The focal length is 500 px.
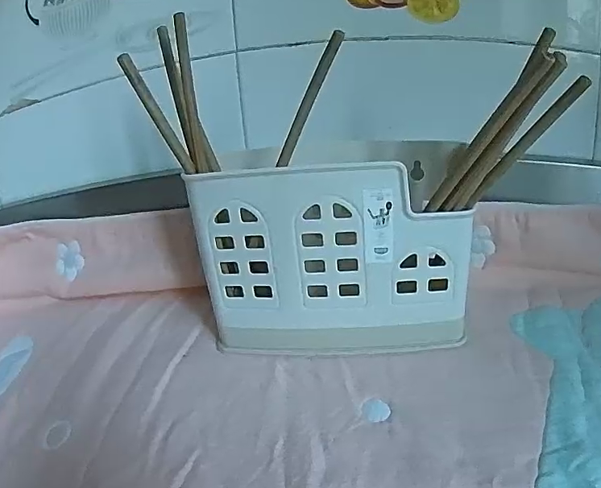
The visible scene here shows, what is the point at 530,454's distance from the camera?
24.3 cm

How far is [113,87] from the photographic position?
47.2 centimetres

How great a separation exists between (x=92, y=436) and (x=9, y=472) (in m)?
0.071

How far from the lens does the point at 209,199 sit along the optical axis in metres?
0.332

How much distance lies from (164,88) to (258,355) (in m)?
0.280

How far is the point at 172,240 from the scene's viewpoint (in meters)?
0.472

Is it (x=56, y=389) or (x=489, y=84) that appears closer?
(x=56, y=389)

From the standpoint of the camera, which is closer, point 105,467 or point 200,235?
point 105,467

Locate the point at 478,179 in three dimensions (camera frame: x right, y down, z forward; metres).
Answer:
(0.109, -0.044, 0.297)

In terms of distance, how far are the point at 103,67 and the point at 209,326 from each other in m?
0.292

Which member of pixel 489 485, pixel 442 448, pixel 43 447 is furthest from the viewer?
pixel 43 447

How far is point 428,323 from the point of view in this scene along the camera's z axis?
34.8cm

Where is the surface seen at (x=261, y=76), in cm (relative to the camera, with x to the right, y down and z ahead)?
(-4.0, -15.9, 44.9)

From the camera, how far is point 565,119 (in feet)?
1.348

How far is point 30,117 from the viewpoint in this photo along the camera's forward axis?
495mm

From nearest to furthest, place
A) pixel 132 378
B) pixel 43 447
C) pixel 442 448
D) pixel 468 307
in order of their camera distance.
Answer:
1. pixel 442 448
2. pixel 43 447
3. pixel 132 378
4. pixel 468 307

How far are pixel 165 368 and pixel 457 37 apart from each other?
37.1cm

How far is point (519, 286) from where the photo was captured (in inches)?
16.67

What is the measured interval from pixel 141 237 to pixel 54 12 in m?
0.275

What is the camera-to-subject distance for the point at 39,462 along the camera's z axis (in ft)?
0.940

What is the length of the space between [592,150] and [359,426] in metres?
0.345

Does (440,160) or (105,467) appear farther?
(440,160)

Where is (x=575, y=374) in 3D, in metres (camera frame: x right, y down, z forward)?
(0.194, 0.086, 0.303)
